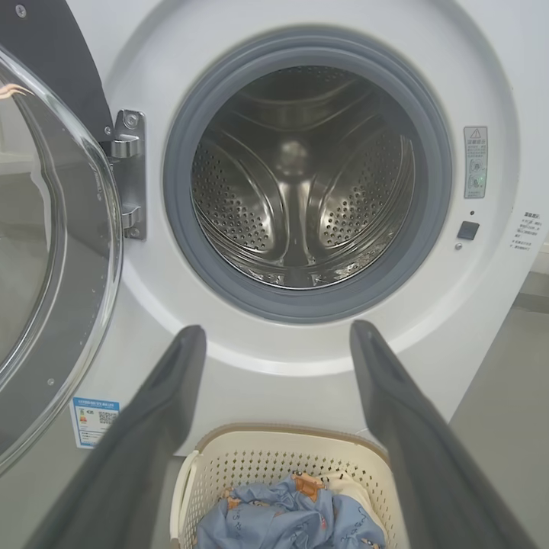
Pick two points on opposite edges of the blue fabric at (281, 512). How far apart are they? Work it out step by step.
Actual span ≈ 21.0 cm
Edge pixels: (208, 512), (365, 512)
Span in pixels = 365 - 208 = 157 px
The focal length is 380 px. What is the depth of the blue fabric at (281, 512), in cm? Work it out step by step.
Distance from the camera = focal length * actual span / span in pixels = 380 * 21.0 / 157 = 50.8 cm
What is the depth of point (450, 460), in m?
0.063
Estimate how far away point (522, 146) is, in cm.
40.6
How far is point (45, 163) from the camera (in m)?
0.271
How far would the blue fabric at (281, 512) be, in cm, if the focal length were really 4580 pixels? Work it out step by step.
Distance from the camera = focal length * actual span / span in pixels = 4580 * 21.0 / 157 = 612.6 cm
